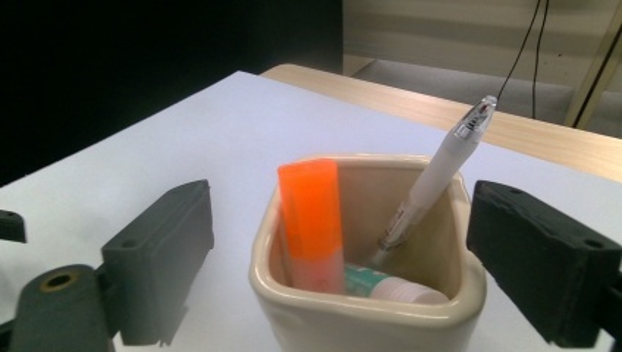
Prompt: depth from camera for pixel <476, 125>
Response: 0.110m

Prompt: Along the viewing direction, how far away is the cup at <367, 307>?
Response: 0.097m

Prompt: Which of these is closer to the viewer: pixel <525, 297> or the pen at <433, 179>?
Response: pixel <525, 297>

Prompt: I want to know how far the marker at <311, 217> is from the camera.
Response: 0.130m

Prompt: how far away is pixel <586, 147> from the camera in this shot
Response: 0.323m

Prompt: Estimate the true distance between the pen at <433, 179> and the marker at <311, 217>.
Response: 0.052m

